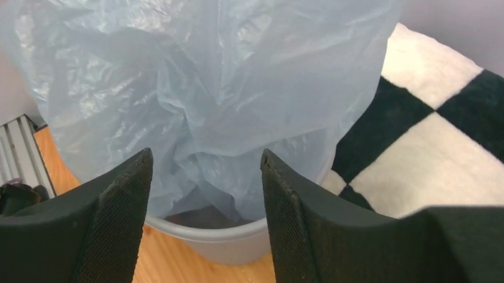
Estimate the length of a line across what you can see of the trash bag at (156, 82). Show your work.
True span ≈ 22.0 cm
Edges: (25, 82), (377, 82)
Span in the image = 377 - 25 = 352 px
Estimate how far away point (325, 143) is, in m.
0.25
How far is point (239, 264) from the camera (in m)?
0.48
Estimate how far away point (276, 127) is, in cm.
20.8
